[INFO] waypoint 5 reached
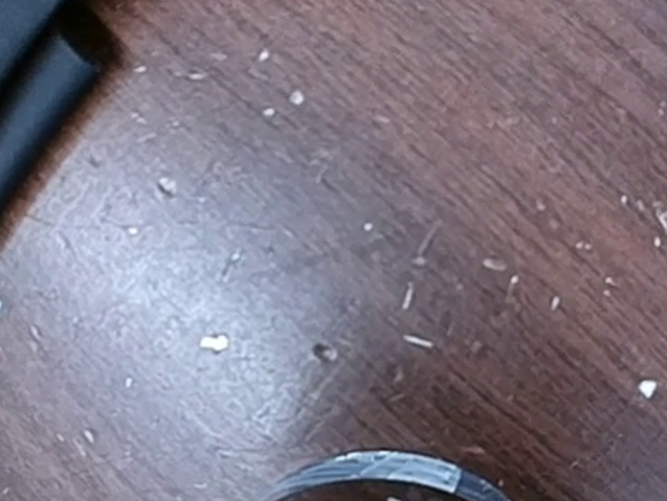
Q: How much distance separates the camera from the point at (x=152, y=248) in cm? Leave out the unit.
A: 9.7
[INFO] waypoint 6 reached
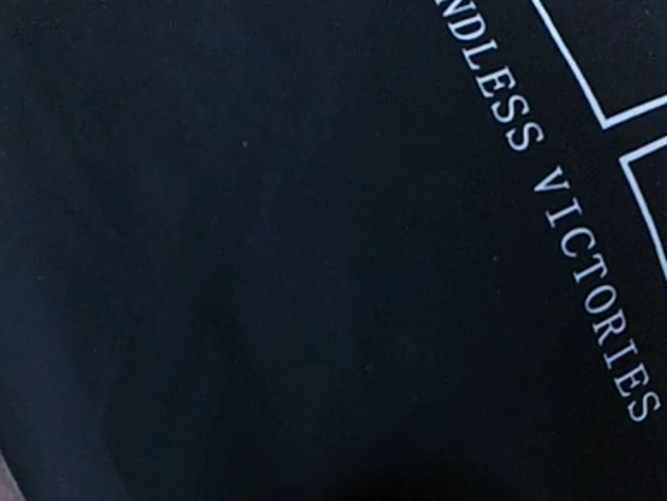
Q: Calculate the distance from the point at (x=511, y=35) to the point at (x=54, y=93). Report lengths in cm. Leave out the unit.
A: 8.7
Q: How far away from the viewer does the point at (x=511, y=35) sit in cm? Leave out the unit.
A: 10.4
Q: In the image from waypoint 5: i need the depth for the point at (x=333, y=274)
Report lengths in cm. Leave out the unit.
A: 9.1
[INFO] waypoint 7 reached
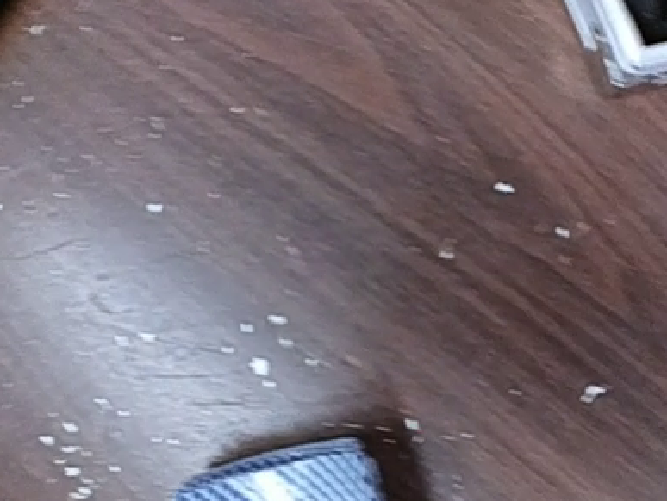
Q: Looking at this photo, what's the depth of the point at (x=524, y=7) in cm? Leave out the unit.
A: 16.5
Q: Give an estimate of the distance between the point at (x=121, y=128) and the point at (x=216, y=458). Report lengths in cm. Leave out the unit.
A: 11.4
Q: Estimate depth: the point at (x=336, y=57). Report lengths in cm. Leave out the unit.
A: 17.5
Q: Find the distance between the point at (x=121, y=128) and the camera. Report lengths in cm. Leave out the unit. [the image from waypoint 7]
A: 18.7
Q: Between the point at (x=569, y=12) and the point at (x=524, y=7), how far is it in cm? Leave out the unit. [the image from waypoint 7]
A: 1.4
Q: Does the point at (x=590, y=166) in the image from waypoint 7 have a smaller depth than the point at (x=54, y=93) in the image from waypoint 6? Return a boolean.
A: False
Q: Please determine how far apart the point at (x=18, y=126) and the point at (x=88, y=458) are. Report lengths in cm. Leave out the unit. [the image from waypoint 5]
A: 6.4
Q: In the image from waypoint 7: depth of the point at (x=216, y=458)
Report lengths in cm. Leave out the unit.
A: 17.8
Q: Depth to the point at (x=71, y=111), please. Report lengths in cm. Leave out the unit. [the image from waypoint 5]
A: 9.7
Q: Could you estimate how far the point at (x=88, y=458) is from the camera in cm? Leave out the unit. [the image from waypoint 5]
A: 10.4
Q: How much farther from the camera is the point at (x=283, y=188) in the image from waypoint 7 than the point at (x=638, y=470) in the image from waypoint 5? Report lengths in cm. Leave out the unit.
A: 9.2
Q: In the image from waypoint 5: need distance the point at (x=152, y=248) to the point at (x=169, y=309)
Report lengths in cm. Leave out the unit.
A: 1.1
